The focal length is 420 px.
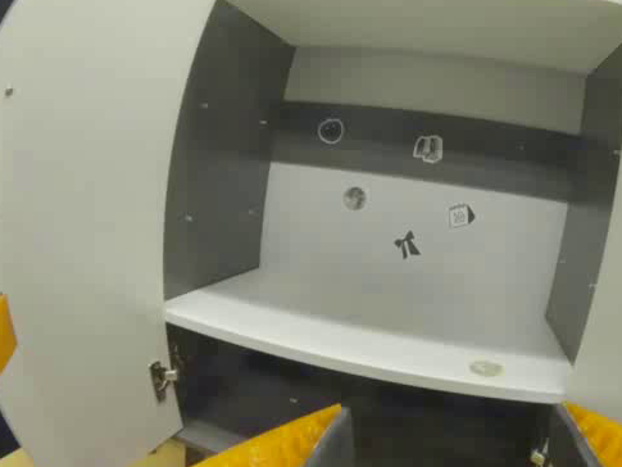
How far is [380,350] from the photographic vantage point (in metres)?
0.421

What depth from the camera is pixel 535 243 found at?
0.560m

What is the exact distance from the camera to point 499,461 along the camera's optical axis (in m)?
0.427

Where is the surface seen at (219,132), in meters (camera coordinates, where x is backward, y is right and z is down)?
(-0.576, -0.141, -0.162)

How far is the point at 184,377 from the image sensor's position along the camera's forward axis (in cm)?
52.6

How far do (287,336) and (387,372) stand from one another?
126 mm

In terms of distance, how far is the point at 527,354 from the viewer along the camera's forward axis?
404 mm

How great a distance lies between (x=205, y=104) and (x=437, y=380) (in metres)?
0.477

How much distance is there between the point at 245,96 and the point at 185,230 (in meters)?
0.252

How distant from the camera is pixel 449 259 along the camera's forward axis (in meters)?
0.620

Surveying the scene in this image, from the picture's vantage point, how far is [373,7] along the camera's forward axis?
18.63 inches

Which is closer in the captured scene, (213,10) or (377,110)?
(213,10)

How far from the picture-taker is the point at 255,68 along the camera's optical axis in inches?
24.42

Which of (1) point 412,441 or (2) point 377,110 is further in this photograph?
(2) point 377,110

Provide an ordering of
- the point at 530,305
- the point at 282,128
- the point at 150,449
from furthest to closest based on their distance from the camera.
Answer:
the point at 282,128 → the point at 530,305 → the point at 150,449

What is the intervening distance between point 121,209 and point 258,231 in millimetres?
347

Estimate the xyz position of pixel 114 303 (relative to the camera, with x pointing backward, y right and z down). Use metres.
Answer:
(-0.407, -0.222, 0.079)

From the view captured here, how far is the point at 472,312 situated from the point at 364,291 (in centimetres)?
18.0

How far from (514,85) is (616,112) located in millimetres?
233

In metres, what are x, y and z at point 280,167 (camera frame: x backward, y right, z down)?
(-0.737, -0.060, -0.133)

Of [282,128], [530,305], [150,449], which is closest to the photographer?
[150,449]

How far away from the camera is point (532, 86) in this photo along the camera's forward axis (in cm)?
54.9

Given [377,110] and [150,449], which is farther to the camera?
[377,110]
